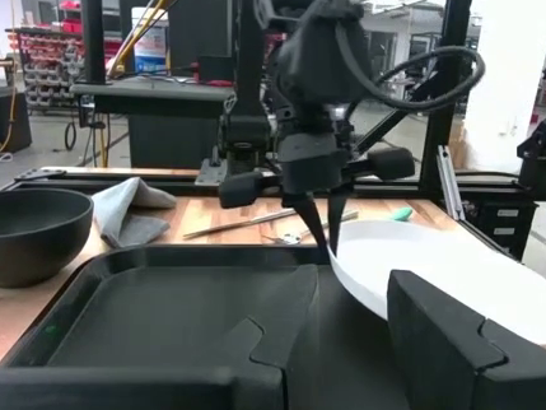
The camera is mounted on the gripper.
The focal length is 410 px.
Sideways and up-down adjustment to point the claw at the tray at (187,311)? Use mm. Digits only. Count right and down as positive. [-141, +180]
In this wrist-cam shot, is the plate at (466,278) on the left or the right side of the fingers? right
fingertips to the plate at (466,278), forward component along the gripper's pointing direction only? Use mm. Digits only. 319
